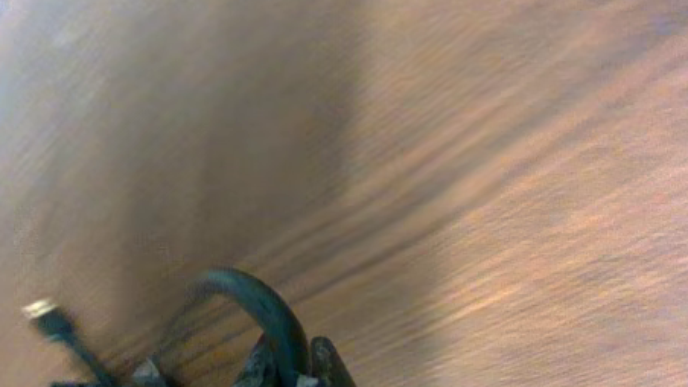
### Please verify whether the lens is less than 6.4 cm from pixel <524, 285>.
No.

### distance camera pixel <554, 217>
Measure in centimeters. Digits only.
14.9

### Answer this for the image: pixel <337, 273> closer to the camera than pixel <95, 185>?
Yes.

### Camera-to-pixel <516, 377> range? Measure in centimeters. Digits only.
15.4

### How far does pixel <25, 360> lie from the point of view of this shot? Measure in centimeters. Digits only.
31.9

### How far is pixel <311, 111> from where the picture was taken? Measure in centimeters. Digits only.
19.6

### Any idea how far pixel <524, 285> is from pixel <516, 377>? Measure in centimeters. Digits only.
2.8

